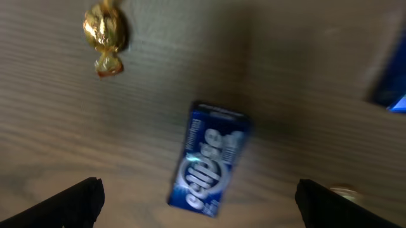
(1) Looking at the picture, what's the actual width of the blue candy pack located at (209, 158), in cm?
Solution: 3.7
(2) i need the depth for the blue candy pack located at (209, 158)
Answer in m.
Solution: 0.143
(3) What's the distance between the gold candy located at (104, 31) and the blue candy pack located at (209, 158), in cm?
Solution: 10.1
